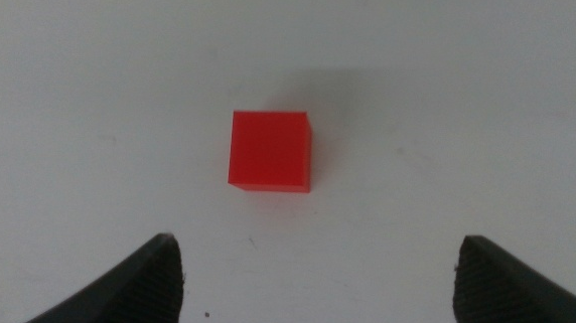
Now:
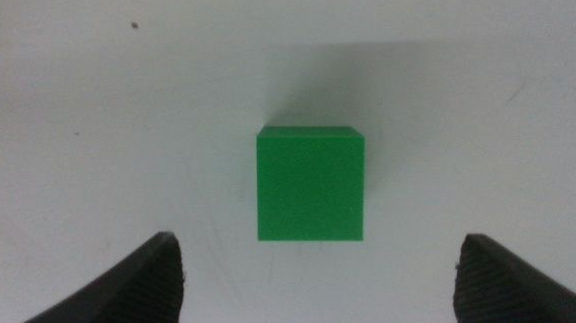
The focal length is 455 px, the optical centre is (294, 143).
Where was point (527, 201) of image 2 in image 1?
out of view
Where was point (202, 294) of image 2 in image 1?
out of view
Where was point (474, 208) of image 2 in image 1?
out of view
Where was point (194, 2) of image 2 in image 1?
[246, 297]
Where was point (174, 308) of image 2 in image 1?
on the gripper
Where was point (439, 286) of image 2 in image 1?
out of view
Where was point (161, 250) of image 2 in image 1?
on the gripper
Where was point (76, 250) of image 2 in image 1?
out of view
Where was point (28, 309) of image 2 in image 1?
out of view
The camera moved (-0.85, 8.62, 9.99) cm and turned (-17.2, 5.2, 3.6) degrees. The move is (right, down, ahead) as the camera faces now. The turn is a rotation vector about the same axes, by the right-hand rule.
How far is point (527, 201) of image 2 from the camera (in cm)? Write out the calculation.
In image 1: out of view, so can't triangulate
Estimated depth ≈ 26.0 cm
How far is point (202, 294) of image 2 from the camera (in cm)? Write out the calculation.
In image 1: out of view, so can't triangulate
Estimated depth ≈ 26.8 cm
